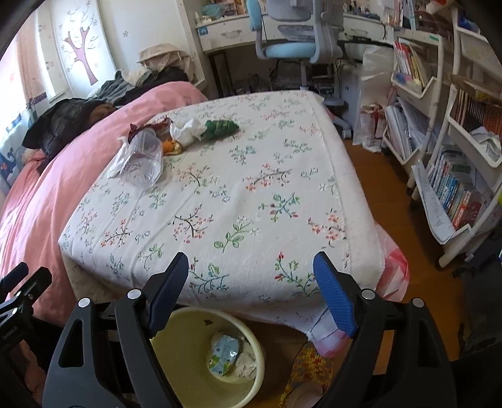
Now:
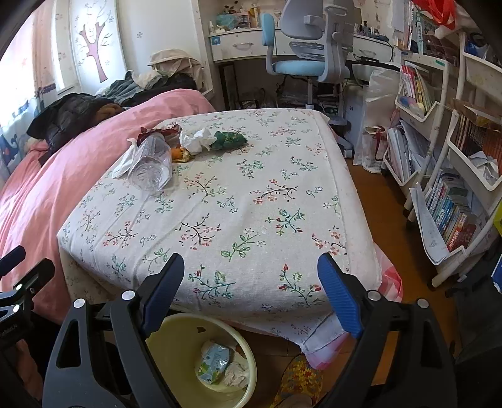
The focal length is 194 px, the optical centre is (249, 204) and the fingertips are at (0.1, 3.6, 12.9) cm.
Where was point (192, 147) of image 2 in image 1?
[183, 139]
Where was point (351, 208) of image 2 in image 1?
[350, 189]
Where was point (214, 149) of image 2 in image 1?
[205, 138]
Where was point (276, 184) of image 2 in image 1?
[270, 168]
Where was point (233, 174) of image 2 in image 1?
[225, 161]
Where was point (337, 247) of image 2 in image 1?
[335, 231]
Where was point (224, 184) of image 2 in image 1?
[216, 173]
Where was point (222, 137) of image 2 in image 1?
[213, 126]
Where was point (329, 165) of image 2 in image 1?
[325, 145]
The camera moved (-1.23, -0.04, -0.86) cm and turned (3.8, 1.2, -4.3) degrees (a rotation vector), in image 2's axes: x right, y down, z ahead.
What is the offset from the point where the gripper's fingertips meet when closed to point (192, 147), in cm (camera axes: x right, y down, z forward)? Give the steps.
In image 1: (183, 139)
Lens distortion: small
Without the rotation = (183, 139) rotated by (-3.8, -1.2, 4.3) degrees = (184, 148)
Shift in x = 184 - 192 = -8 px, too small to triangulate
Estimated depth ≈ 32.0 cm
Right of the camera ≈ -10.0 cm
Down from the camera ≈ -9.8 cm
Offset = (right, down, depth) - fingertips = (-10.0, -9.8, 32.0) - (0.1, 3.6, 12.9) = (-10.1, -13.4, 19.1) cm
If I closed now, would that point be between the fingertips? no
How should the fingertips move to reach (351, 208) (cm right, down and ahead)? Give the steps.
In image 1: (350, 189)
Lens distortion: too large to triangulate
Estimated depth ≈ 20.2 cm
Right of the camera ≈ 11.8 cm
Down from the camera ≈ 0.5 cm
Offset = (right, down, depth) - fingertips = (11.8, 0.5, 20.2) - (0.1, 3.6, 12.9) = (11.7, -3.1, 7.3) cm
If I closed now, would that point be between the fingertips? no
